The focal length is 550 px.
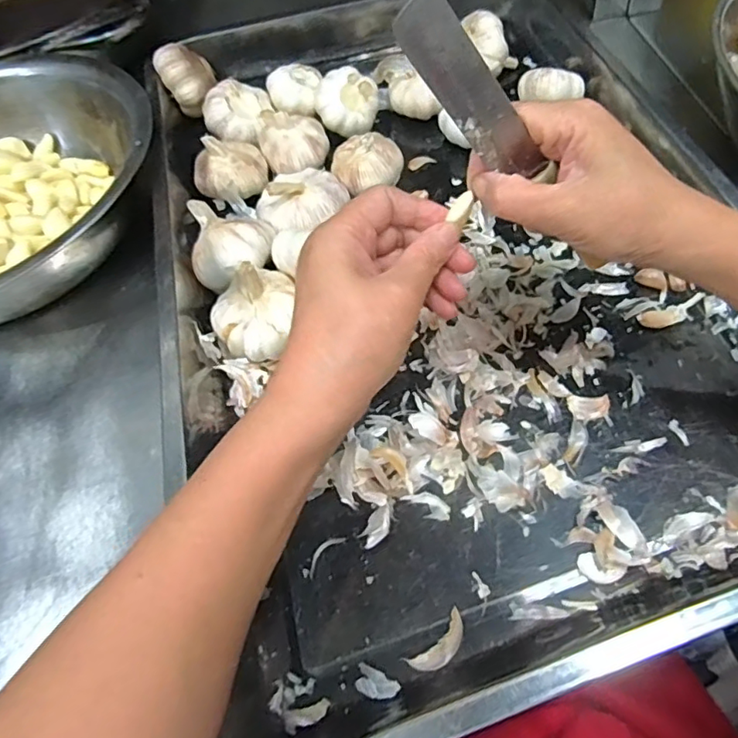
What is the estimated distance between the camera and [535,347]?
0.36 metres

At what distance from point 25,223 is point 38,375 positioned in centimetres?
13.1

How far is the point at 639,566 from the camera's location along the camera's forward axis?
0.29 metres

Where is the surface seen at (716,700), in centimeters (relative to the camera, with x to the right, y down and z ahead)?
(33.4, 31.3, 51.9)

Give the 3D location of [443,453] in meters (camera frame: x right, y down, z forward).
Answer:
(0.048, 0.050, 0.338)

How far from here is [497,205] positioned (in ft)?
0.83

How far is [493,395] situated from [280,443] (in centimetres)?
16.3

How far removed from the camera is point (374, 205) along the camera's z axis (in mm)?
267

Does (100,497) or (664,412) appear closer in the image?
(664,412)

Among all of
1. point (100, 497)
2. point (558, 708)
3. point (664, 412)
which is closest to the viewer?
point (664, 412)

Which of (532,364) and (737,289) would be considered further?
(532,364)

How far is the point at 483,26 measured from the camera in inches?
17.94

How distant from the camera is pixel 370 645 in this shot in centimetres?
30.0

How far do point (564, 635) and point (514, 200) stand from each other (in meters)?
0.22

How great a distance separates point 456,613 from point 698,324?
0.24 m

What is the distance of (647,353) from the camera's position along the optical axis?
0.34 m

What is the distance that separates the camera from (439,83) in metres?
0.22

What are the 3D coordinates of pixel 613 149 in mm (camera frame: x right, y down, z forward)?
(113, -101, 230)

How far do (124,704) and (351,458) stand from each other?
15.6 cm

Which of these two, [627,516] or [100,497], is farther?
[100,497]

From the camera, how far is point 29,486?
0.39 meters

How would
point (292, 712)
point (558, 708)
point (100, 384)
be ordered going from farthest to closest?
1. point (558, 708)
2. point (100, 384)
3. point (292, 712)

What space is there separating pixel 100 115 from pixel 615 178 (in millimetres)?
453
